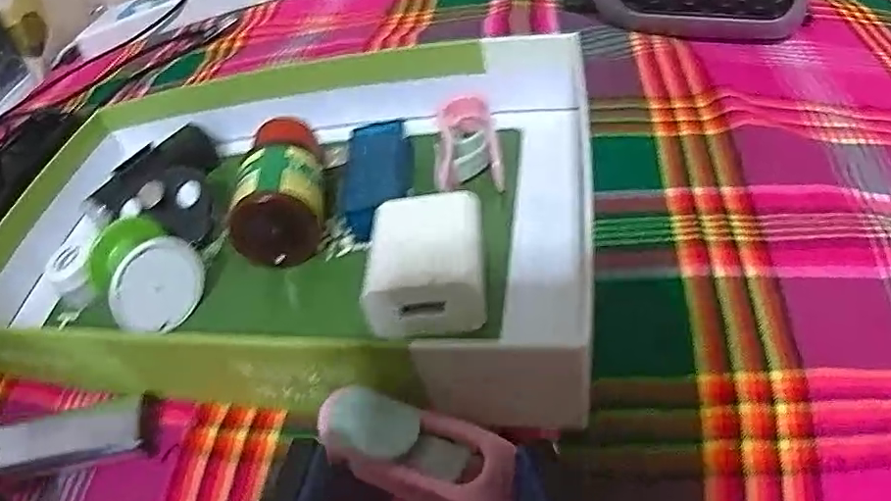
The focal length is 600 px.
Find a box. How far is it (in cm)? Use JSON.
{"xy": [519, 374], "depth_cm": 12.9}
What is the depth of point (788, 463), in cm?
12.2
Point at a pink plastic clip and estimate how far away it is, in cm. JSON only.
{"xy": [466, 122], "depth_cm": 21.2}
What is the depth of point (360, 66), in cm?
23.4
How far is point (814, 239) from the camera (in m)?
0.162
